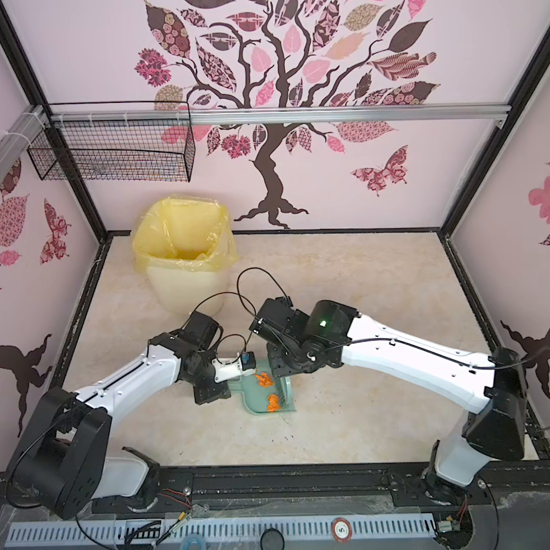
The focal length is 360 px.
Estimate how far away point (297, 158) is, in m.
1.080
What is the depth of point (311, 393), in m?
0.889
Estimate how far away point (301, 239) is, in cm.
122.4
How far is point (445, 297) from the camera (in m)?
1.073
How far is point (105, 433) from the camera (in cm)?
44.0
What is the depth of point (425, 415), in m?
0.863
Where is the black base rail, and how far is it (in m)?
(531, 508), 0.741 m
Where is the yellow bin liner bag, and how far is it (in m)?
(171, 232), 0.999 m
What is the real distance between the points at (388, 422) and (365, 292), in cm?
36.6
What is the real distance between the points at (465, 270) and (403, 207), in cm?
28.8
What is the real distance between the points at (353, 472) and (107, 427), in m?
0.580
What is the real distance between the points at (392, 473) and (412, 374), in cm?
42.9
